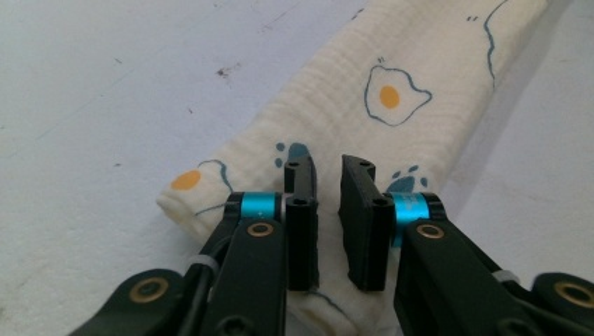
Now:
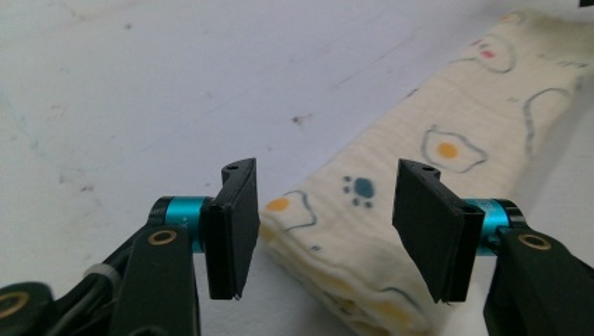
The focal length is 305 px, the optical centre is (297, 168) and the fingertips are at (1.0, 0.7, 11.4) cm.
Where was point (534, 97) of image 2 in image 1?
[497, 8]
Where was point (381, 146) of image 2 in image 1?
[319, 92]
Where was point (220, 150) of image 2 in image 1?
[132, 122]
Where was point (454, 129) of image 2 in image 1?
[402, 63]
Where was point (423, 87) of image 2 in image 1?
[371, 6]
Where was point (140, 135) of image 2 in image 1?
[37, 119]
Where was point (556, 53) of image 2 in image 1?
out of view
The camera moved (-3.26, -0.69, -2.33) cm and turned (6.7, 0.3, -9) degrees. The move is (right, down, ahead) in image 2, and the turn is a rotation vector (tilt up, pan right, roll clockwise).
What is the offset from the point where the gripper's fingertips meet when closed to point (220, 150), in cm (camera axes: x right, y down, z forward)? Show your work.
Same point in image 1: (132, 122)
Lens distortion: small
Without the rotation = (132, 122) rotated by (-6.7, -0.3, 9) degrees = (139, 133)
Disparity in x = 139 − 220 = -81 px
Pixels from centre = 139 − 297 = -158 px
Depth = (focal length × move right − pixels from centre × move ahead) ÷ disparity = (305 × (-3.26) − (-158) × (-2.33)) ÷ (-81) = (-994.3 − 368.14) ÷ (-81) = -1362.44 ÷ (-81) = 16.8 cm
Right of the camera = (x − centre x) × depth ÷ focal length = (220 − 297) × 16.8 ÷ 305 = -4.2 cm
Down from the camera = (y − centre y) × depth ÷ focal length = (150 − 168) × 16.8 ÷ 305 = -1.0 cm
From the fingertips = (right, down, depth) − fingertips = (-4.2, -1.0, 16.8) − (1.0, 0.7, 11.4) = (-5.2, -1.7, 5.4) cm
Would closing now pinch that exact spot? no
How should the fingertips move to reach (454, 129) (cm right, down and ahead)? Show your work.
Same point in image 1: (402, 63)
Lens distortion: small
Without the rotation = (402, 63) rotated by (-6.7, -0.3, 9) degrees = (409, 118)
Disparity in x = 409 − 454 = -45 px
Pixels from centre = 409 − 297 = 112 px
Depth = (focal length × move right − pixels from centre × move ahead) ÷ disparity = (305 × (-3.26) − 112 × (-2.33)) ÷ (-45) = (-994.3 − (-260.96)) ÷ (-45) = -733.34 ÷ (-45) = 16.3 cm
Right of the camera = (x − centre x) × depth ÷ focal length = (454 − 297) × 16.3 ÷ 305 = 8.4 cm
Down from the camera = (y − centre y) × depth ÷ focal length = (129 − 168) × 16.3 ÷ 305 = -2.1 cm
From the fingertips = (right, down, depth) − fingertips = (8.4, -2.1, 16.3) − (1.0, 0.7, 11.4) = (7.4, -2.8, 4.9) cm
Would closing now pinch that exact spot? no
